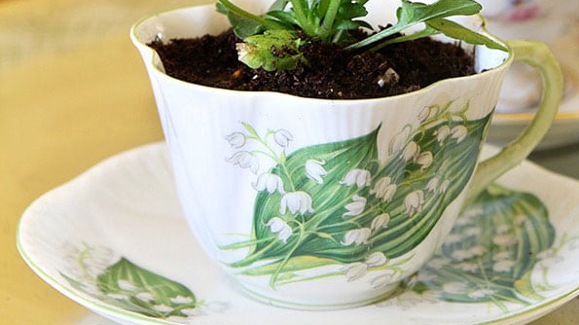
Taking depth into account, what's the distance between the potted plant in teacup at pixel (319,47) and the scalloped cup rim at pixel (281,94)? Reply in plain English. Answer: Just about 0.8 in.
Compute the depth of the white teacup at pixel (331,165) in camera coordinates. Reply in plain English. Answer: Somewhere near 16.9 in.
